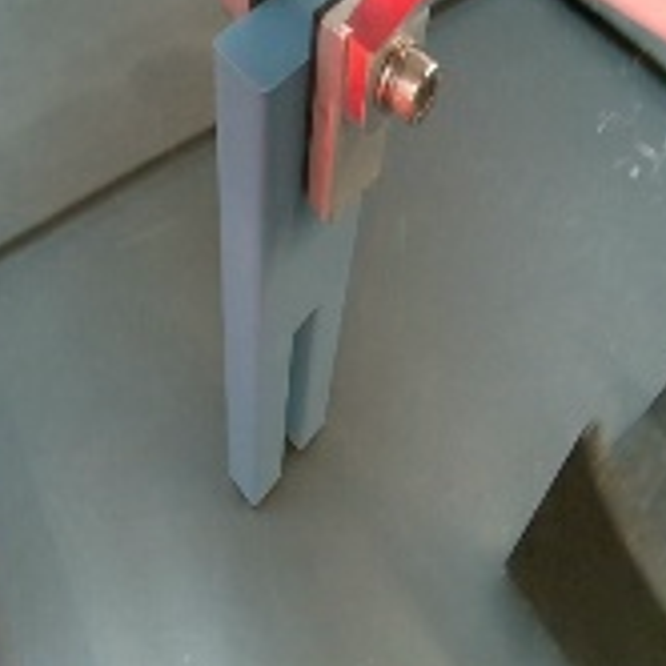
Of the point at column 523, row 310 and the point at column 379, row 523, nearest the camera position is the point at column 379, row 523.
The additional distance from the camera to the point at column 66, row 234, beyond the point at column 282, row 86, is 174 mm.
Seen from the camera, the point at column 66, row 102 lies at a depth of 287 mm.
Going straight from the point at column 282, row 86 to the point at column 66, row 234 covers 212 mm.
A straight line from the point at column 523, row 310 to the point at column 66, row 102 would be 226 mm long.
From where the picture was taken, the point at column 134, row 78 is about 301 mm away.
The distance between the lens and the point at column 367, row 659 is 223 mm.
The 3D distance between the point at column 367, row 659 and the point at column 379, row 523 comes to 37 mm.
